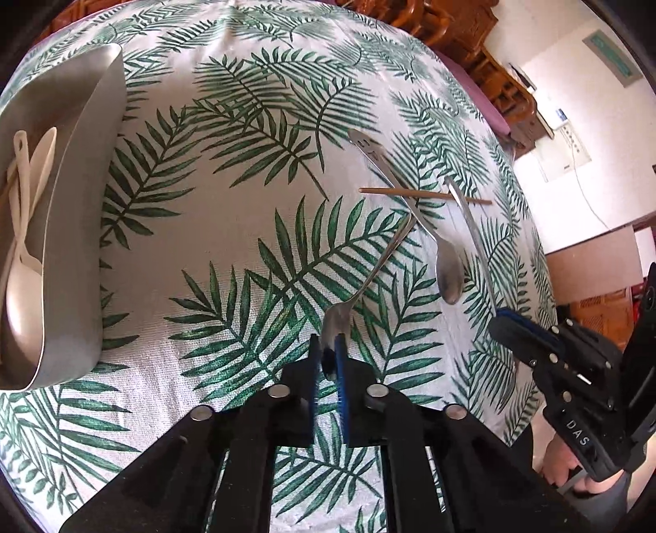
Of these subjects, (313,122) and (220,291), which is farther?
(313,122)

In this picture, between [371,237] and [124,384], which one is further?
[371,237]

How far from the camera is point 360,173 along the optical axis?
0.568 feet

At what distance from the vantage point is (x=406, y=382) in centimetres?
15.0

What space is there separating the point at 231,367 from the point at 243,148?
0.130m

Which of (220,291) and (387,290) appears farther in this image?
(387,290)

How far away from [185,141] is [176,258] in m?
0.079

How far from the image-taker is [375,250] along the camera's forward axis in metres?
0.162

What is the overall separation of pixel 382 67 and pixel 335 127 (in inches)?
7.63

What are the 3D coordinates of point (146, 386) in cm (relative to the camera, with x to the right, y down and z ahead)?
(-8.8, 5.2, 9.1)

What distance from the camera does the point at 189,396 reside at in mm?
100

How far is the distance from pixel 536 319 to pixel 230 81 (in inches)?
17.47

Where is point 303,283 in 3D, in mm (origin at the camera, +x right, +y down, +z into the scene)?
(-13, 3, 137)

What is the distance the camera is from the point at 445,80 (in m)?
0.344

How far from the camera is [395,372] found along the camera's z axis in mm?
148

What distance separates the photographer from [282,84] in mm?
167

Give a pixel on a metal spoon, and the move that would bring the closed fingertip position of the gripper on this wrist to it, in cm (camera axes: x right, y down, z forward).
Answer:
[369, 279], offset (2.6, -3.5, 2.4)

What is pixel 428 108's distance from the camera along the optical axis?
25.5 centimetres

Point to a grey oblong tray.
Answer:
(82, 245)
